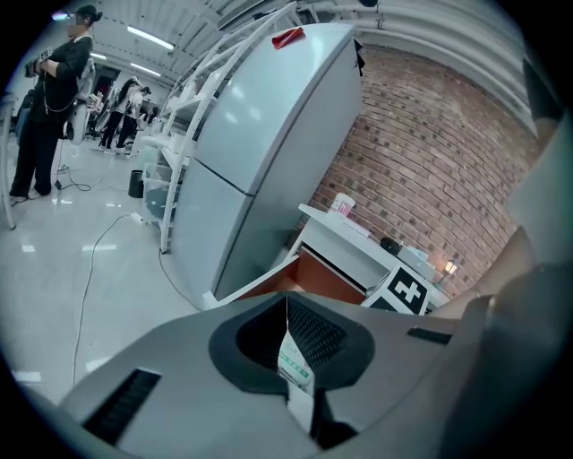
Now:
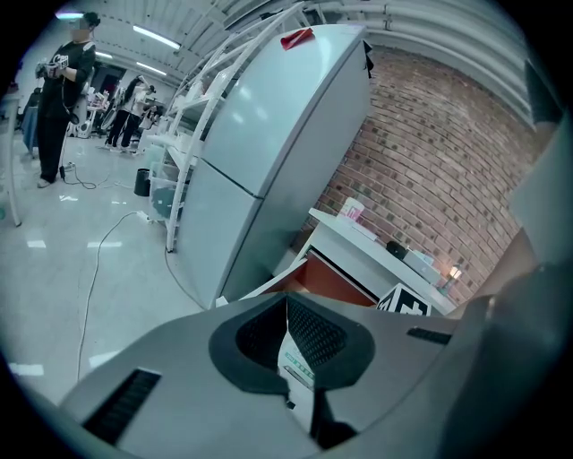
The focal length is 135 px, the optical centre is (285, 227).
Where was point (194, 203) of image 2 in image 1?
[187, 203]
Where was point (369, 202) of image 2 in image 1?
[362, 199]
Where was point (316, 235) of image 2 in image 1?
[307, 231]
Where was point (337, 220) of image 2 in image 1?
[328, 215]
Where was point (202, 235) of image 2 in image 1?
[195, 234]
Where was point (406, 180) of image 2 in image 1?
[398, 177]
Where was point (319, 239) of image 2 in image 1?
[310, 235]
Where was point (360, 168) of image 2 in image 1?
[353, 165]
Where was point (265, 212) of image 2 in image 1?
[256, 209]
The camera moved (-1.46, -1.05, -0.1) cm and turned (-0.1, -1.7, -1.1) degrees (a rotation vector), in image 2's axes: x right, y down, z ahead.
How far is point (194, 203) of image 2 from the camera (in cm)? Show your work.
Match in image 1: (187, 203)
Lens distortion: too large to triangulate
Depth by eye ≈ 59.9 cm
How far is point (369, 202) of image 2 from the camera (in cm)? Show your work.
Match in image 1: (362, 199)
Lens distortion: too large to triangulate
Depth by eye ≈ 73.8 cm
